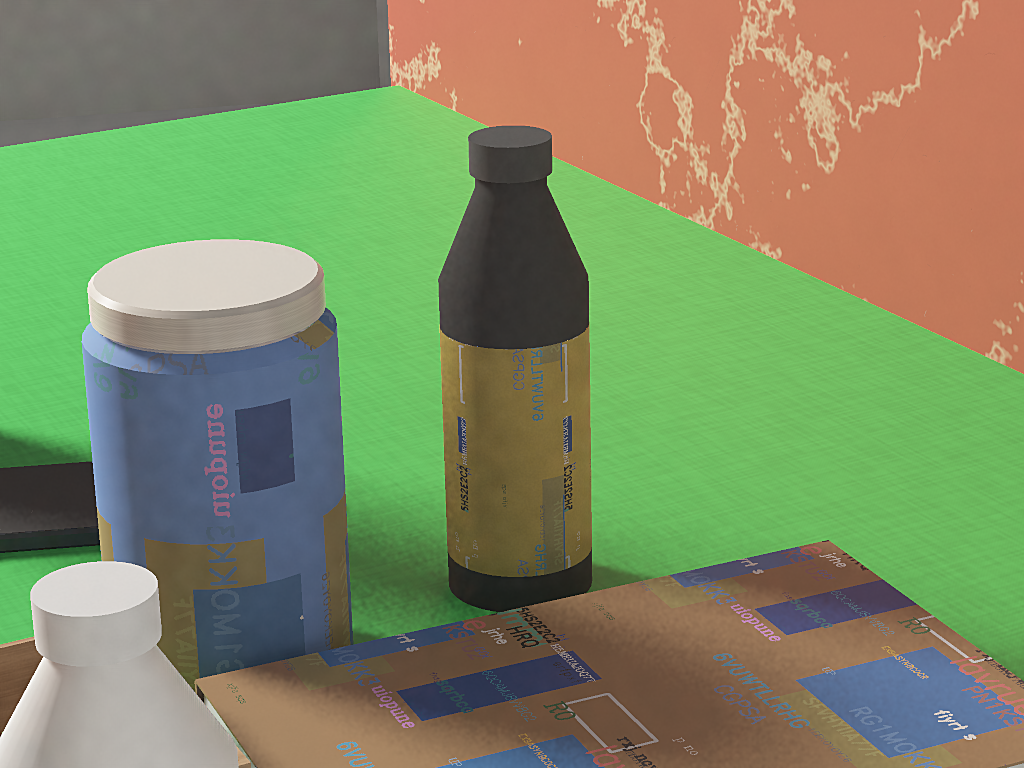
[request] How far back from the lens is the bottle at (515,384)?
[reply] ~887 mm.
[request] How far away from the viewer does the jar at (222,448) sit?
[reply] ~808 mm.
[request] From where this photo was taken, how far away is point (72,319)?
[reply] ~1238 mm.
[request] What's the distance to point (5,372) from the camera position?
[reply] ~1170 mm.
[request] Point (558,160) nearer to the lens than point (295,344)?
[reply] No.
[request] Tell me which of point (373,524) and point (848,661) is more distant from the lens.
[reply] Point (373,524).
